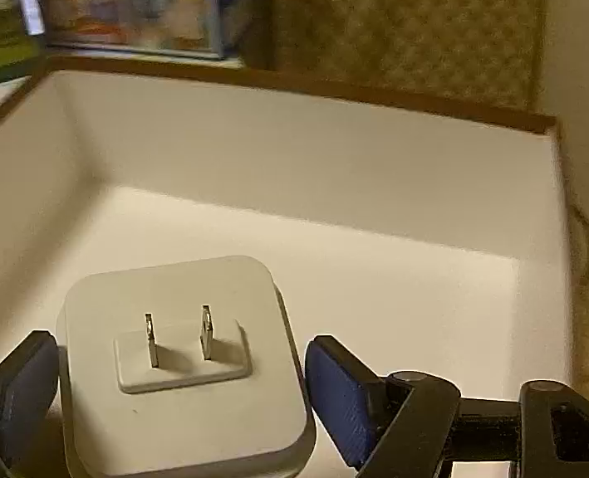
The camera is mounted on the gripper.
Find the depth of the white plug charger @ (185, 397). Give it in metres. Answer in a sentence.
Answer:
Seen from the camera, the white plug charger @ (185, 397) lies at a depth of 0.125 m.
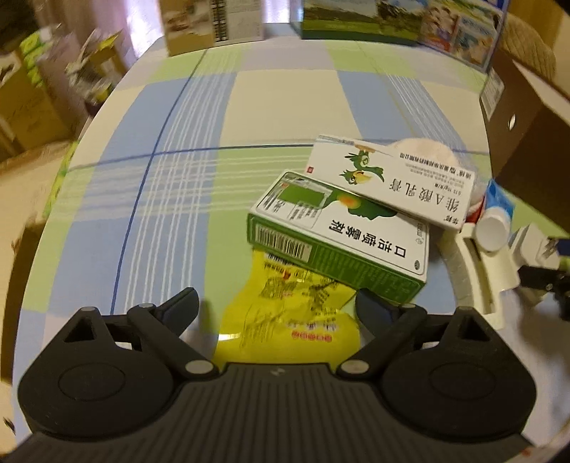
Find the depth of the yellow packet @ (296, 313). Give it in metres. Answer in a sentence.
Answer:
Seen from the camera, the yellow packet @ (296, 313) lies at a depth of 0.150 m.
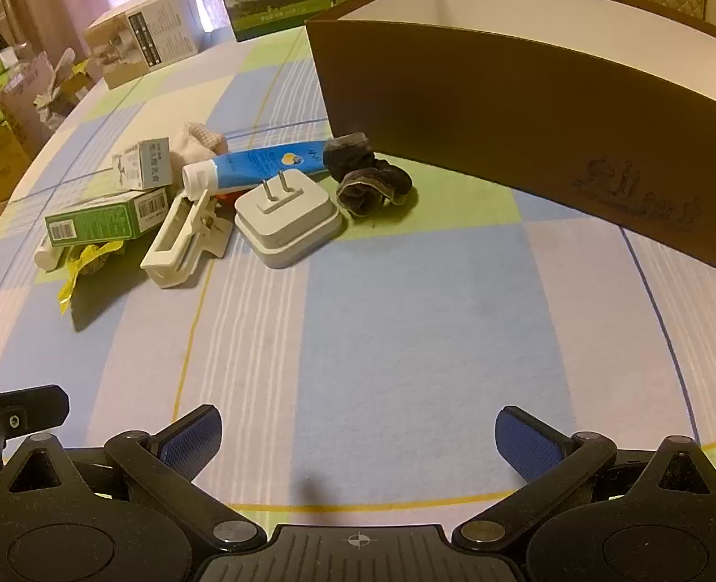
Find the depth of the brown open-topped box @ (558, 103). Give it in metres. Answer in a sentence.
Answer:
Seen from the camera, the brown open-topped box @ (558, 103) lies at a depth of 0.224 m.
